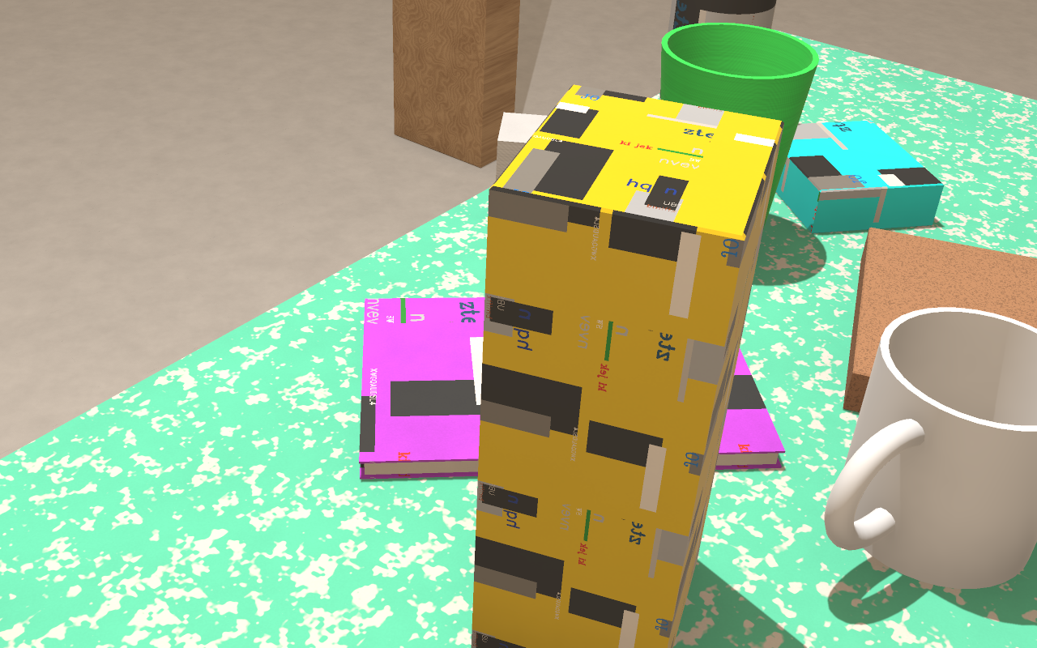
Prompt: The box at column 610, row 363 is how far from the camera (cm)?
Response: 29.1

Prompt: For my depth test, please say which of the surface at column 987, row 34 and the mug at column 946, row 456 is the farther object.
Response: surface at column 987, row 34

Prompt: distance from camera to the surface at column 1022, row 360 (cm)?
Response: 42.7

